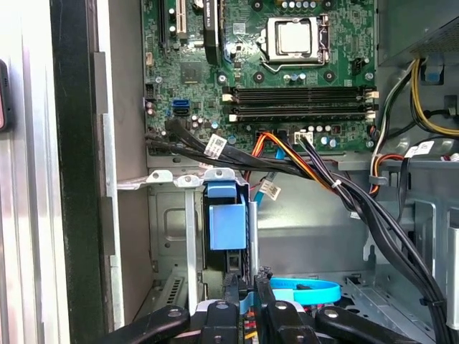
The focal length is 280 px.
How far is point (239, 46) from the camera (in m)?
0.297
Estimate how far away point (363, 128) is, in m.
0.307
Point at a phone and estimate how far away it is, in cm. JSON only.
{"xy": [5, 99], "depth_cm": 30.3}
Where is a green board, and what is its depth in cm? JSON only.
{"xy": [351, 16], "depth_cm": 30.0}
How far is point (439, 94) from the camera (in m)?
0.315
